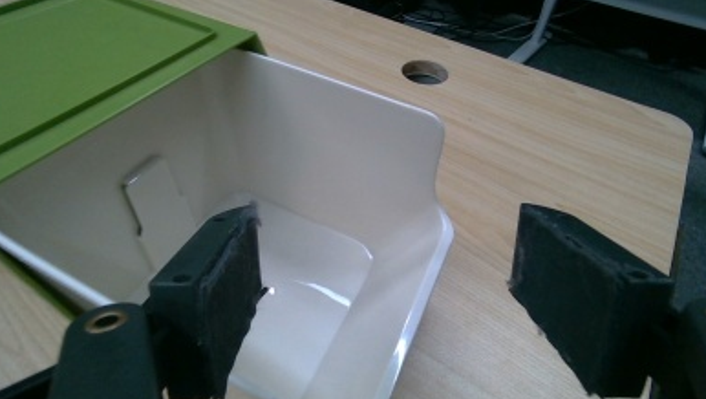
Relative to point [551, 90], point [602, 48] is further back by 148.4 cm.
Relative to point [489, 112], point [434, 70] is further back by 6.8 cm.
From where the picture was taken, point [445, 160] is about 33.4 cm away.
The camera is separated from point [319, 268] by 26.0 cm.
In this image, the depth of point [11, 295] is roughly 23.5 cm.
